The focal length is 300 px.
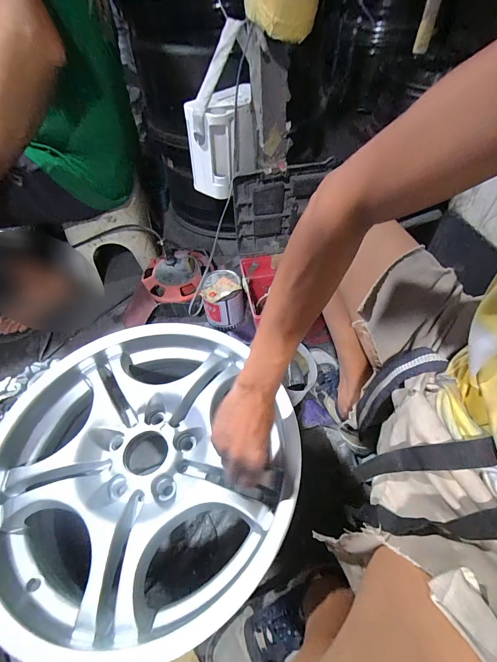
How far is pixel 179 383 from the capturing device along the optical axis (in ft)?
1.714

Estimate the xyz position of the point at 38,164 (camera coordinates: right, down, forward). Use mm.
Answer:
(-396, -311, 598)

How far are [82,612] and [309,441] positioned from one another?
45.6 centimetres

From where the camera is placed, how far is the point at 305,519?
54.2 cm

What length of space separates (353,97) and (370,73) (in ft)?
0.302

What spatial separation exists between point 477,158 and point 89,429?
1.815ft

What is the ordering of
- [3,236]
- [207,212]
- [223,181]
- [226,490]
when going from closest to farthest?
1. [226,490]
2. [223,181]
3. [3,236]
4. [207,212]

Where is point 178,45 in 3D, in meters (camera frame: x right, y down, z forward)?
(-0.144, -0.586, 0.657)

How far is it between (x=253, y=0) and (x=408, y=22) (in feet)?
3.072

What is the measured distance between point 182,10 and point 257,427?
78.9 centimetres

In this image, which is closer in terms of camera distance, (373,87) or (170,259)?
(170,259)

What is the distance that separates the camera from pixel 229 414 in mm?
383

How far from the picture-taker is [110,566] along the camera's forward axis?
385 millimetres

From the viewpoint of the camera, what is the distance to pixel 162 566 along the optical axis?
0.516 metres

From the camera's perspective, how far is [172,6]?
2.013 feet

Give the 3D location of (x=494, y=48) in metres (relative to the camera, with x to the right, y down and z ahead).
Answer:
(0.159, -0.181, 0.201)

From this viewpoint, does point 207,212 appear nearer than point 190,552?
No

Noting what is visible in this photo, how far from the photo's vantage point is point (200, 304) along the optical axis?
801 millimetres

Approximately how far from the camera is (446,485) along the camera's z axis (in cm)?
27.7

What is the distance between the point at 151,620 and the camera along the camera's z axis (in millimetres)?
353

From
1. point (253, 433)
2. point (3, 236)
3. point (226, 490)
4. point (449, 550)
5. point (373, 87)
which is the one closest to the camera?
point (449, 550)

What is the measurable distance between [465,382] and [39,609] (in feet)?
1.868

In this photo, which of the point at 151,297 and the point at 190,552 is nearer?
the point at 190,552
